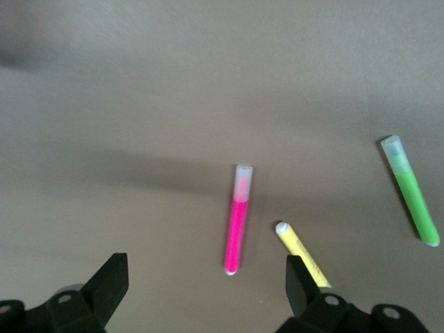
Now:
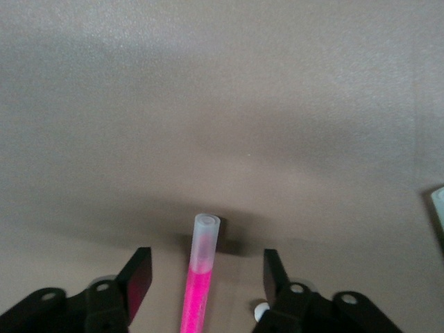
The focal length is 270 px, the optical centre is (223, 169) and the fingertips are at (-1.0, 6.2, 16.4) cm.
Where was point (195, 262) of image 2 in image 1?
[237, 195]
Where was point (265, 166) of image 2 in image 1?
[279, 131]
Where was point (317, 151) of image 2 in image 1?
[310, 120]
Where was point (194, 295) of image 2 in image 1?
[237, 217]
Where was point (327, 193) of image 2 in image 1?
[318, 146]
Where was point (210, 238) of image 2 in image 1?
[246, 179]
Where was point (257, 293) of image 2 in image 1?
[277, 217]
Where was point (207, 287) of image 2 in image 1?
[245, 211]
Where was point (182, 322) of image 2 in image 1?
[228, 237]
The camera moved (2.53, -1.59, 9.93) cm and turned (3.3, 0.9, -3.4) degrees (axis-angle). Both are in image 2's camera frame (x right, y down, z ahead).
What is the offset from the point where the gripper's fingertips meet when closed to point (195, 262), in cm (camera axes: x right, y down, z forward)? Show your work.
Same point in image 1: (237, 195)
Lens distortion: small
With the camera's turn undone = (237, 195) rotated by (-3.3, -0.9, 3.4) degrees = (231, 211)
Disparity in y = 211 - 262 = -51 px
Pixels from centre = 211 - 169 = 42 px
Depth = (focal length * move down - pixels from centre * move ahead) / disparity = (270 * (-1.59) - 42 * 9.93) / (-51) = (-429.3 - 417.06) / (-51) = -846.36 / (-51) = 16.6 cm
Right of the camera = (x - centre x) * depth / focal length = (195 - 223) * 16.6 / 270 = -1.7 cm
Down from the camera = (y - centre y) * depth / focal length = (262 - 169) * 16.6 / 270 = 5.7 cm
Offset = (right, down, depth) - fingertips = (-1.7, 5.7, 16.6) - (-1.0, 6.2, 16.4) = (-0.7, -0.5, 0.2) cm
Between the fingers? yes
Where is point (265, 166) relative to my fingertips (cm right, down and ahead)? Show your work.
Same point in image 1: (279, 131)
Lens distortion: small
With the camera's turn undone = (279, 131) rotated by (-3.3, -0.9, 3.4) degrees = (276, 150)
Disparity in y = 150 - 166 = -16 px
Pixels from centre = 150 - 169 = -19 px
Depth = (focal length * move down - pixels from centre * move ahead) / disparity = (270 * (-1.59) - (-19) * 9.93) / (-16) = (-429.3 - (-188.67)) / (-16) = -240.63 / (-16) = 15.0 cm
Right of the camera = (x - centre x) * depth / focal length = (265 - 223) * 15.0 / 270 = 2.3 cm
Down from the camera = (y - centre y) * depth / focal length = (166 - 169) * 15.0 / 270 = -0.2 cm
Offset = (right, down, depth) - fingertips = (2.3, -0.2, 15.0) - (-1.0, 6.2, 16.4) = (3.3, -6.4, -1.4) cm
Between the fingers? no
